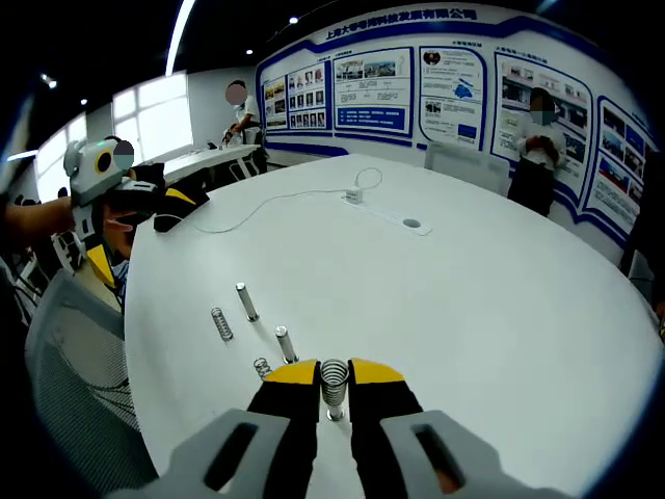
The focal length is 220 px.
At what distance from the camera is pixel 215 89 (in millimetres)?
2945

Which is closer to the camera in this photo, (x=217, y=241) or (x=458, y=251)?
(x=458, y=251)

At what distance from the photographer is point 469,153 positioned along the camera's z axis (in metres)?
0.807

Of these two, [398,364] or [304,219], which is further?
[304,219]

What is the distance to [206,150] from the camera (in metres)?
2.692

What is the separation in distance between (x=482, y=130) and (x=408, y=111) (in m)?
0.793

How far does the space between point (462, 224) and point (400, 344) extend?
38.7cm

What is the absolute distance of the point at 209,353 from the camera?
0.217 meters

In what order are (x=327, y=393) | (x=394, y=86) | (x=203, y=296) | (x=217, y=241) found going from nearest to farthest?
(x=327, y=393), (x=203, y=296), (x=217, y=241), (x=394, y=86)

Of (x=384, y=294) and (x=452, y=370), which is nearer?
(x=452, y=370)

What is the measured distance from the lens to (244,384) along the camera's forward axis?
7.55 inches

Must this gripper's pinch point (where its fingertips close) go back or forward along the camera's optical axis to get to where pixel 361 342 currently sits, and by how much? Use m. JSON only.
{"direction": "forward", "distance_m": 0.113}

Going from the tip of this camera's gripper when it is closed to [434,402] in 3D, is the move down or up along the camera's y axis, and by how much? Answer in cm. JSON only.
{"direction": "down", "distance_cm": 8.6}

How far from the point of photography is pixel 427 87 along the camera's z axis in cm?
150.3

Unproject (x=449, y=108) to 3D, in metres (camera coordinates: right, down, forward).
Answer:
(1.047, -1.379, 1.483)

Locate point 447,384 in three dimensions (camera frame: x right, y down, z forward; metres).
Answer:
(0.119, 0.136, 0.185)

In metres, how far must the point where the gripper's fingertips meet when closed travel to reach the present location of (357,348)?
0.116

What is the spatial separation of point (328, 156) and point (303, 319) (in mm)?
3178

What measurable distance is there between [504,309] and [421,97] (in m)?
2.219

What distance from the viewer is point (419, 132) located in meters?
1.860

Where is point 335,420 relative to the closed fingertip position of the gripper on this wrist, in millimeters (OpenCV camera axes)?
(-5, 92, 39)

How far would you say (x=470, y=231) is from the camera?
1.469ft

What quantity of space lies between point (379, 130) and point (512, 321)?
250.7 cm

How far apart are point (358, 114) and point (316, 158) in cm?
117.0

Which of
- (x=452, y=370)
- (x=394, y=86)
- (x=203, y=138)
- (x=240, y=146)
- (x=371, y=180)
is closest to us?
(x=452, y=370)

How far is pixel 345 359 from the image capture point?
8.68 inches

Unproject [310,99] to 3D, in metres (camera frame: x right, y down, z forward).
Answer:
(-0.394, -2.378, 2.658)
